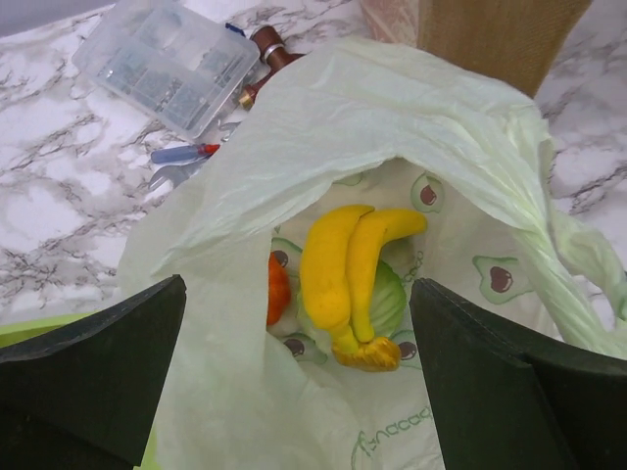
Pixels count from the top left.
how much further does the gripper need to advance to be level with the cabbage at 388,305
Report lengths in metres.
Looks like 0.085 metres.
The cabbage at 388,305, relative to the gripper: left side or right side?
Should be right.
